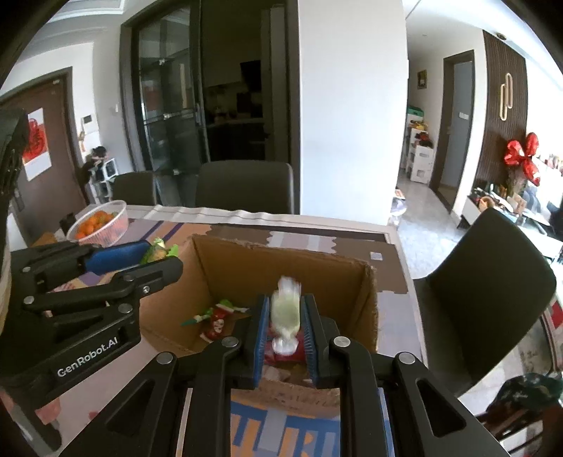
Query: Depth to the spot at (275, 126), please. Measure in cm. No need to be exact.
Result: The depth is 133 cm.
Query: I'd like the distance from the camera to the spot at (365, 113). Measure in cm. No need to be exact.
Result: Its depth is about 98 cm.
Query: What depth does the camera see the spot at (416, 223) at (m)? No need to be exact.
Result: I'd say 1.94 m.
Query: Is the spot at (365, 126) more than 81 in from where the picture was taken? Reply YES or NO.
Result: NO
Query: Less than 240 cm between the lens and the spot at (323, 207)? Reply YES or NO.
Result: YES
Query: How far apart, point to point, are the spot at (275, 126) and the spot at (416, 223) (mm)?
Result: Close to 1648 mm.
